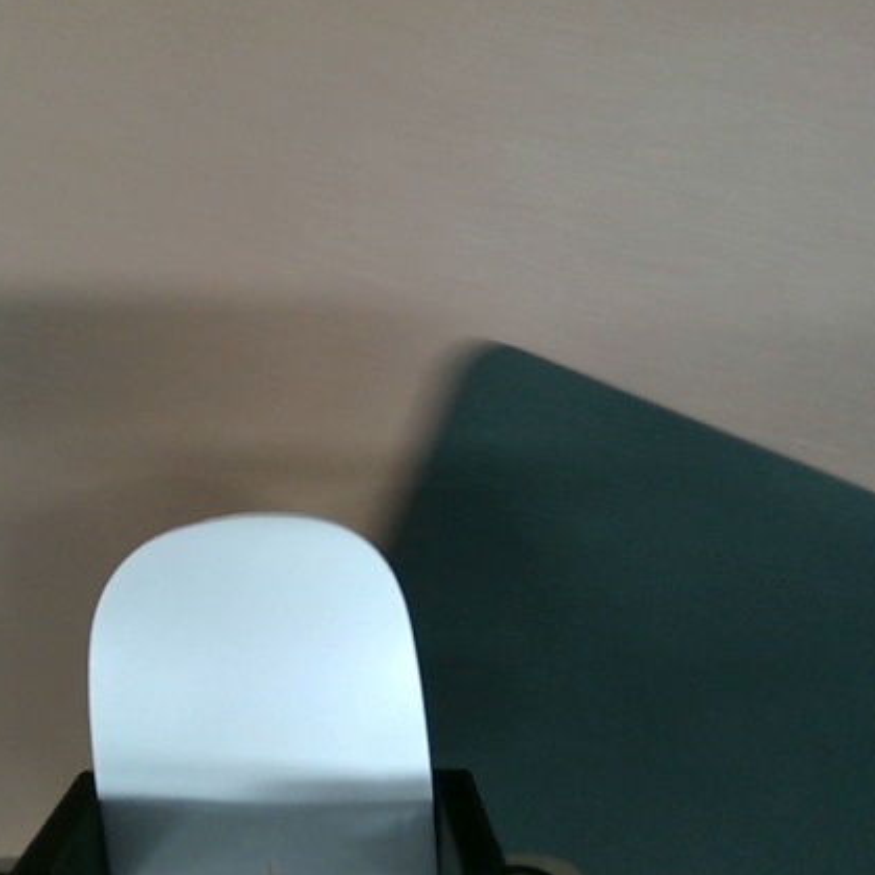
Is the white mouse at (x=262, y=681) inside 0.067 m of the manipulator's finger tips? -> Yes.
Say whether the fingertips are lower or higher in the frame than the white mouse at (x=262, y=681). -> Lower.
